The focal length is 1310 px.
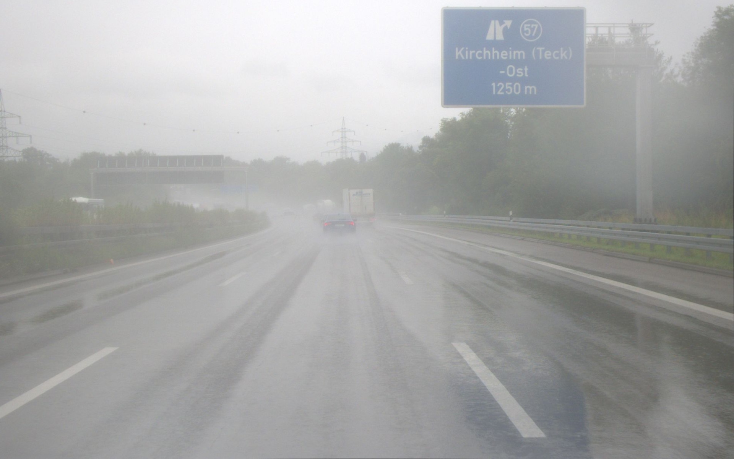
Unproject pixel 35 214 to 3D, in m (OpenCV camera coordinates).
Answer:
(-8.74, -0.26, 34.80)

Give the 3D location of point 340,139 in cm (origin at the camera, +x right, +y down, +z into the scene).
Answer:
(-93, -326, 4995)

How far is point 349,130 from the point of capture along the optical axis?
49934mm

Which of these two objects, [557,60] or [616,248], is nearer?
[616,248]

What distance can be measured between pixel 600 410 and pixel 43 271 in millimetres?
25852

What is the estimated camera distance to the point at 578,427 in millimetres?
49845

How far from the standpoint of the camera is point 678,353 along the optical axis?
4894 cm

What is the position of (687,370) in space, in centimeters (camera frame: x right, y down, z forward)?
(1199, 538, 4867)

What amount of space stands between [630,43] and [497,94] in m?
5.31

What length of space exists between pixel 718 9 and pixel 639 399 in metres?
14.7

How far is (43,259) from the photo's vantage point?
1223 inches

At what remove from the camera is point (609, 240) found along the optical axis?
4968cm

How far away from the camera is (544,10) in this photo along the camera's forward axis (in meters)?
49.5

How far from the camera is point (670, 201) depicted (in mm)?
49299

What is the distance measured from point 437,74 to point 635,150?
7995 mm

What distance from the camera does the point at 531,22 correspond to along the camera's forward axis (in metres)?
49.6

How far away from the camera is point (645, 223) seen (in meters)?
49.2

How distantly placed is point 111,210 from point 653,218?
20.1 metres

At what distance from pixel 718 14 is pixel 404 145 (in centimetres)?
1255

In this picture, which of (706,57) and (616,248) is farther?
(706,57)
